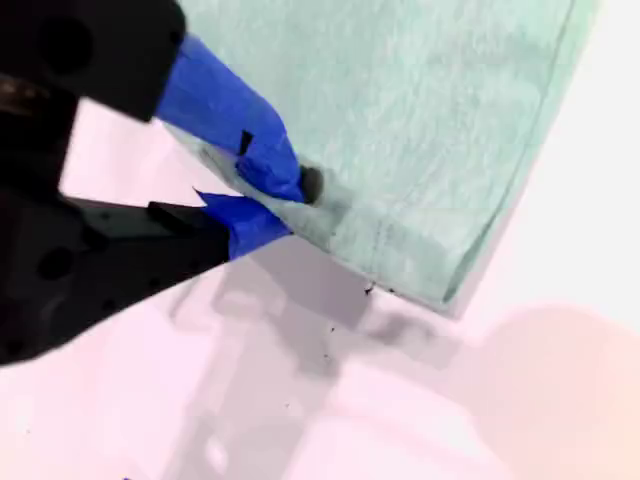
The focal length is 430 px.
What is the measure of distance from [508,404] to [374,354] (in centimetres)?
3.6

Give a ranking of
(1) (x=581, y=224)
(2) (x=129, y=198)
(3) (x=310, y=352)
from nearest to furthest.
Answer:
(1) (x=581, y=224) < (3) (x=310, y=352) < (2) (x=129, y=198)

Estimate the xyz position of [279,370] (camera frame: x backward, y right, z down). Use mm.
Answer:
(-139, -20, 49)

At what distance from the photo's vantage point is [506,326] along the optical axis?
102 millimetres

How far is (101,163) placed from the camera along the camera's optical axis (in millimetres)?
202

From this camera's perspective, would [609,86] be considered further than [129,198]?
No

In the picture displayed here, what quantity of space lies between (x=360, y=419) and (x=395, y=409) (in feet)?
0.039

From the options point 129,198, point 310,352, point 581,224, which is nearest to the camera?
point 581,224

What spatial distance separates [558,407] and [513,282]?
0.030 metres

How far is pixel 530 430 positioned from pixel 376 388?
0.039m

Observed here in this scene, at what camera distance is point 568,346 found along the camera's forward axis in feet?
0.312

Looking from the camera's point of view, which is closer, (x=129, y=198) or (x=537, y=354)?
(x=537, y=354)

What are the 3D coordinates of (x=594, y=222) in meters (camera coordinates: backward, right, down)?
(-0.094, 0.054, -0.002)

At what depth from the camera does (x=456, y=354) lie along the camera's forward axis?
0.353 feet

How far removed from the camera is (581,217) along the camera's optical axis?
9.5 centimetres

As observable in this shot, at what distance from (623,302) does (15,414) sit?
278 mm

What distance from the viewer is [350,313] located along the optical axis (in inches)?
4.95

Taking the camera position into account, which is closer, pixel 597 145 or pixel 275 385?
pixel 597 145

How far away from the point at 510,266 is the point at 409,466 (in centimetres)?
6.2

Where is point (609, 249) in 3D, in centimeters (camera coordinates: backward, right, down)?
(-9.2, 5.6, 0.4)

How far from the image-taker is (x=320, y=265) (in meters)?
0.133

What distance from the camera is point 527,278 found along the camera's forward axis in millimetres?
100

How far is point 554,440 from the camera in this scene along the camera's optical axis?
95mm
